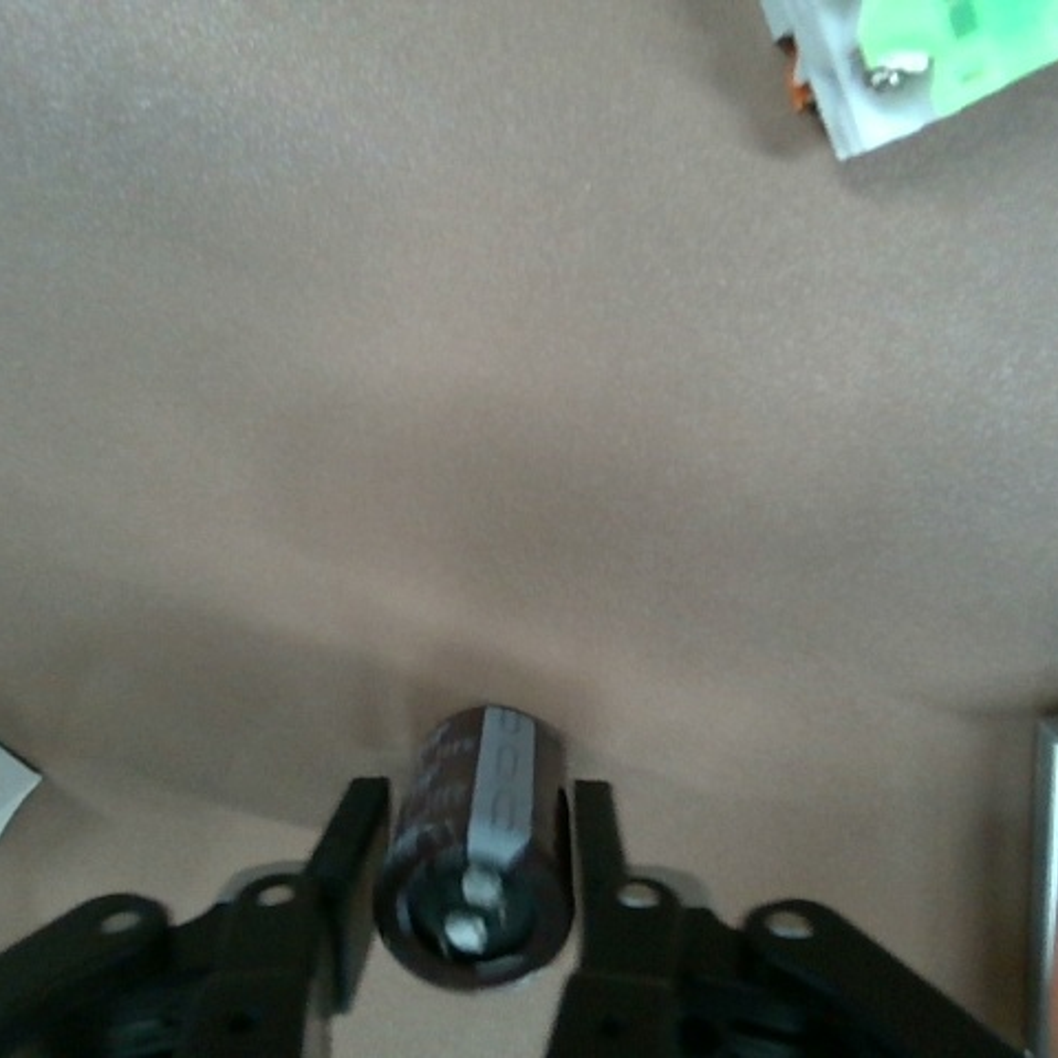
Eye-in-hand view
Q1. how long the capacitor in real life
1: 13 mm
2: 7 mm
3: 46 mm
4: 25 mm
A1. 3

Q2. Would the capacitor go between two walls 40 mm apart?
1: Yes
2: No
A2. 1

